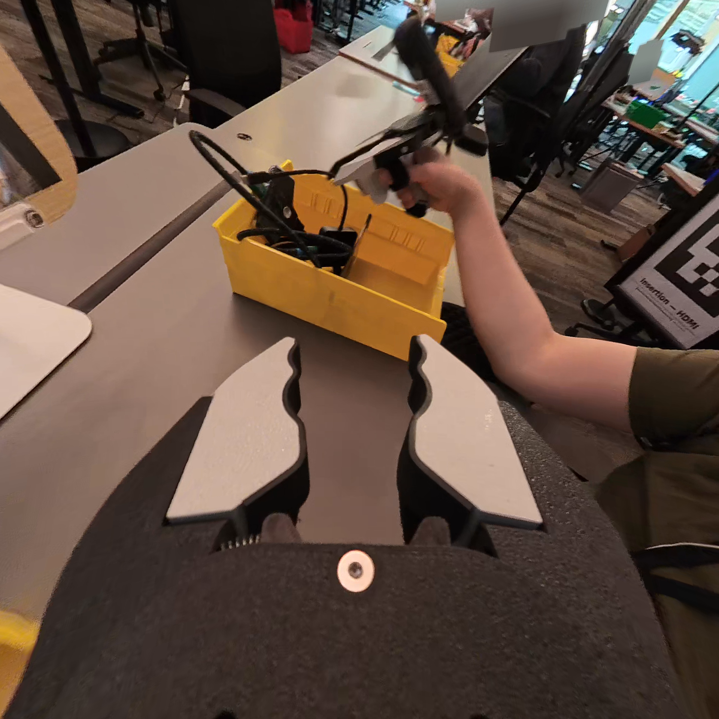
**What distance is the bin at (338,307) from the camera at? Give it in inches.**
14.5 inches

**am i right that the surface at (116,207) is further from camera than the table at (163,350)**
yes

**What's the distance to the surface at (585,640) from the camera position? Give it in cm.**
4.3 centimeters

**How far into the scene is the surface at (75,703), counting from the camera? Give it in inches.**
1.5 inches

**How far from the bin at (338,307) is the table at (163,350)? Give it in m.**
0.203 meters

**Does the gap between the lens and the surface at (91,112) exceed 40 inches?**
yes

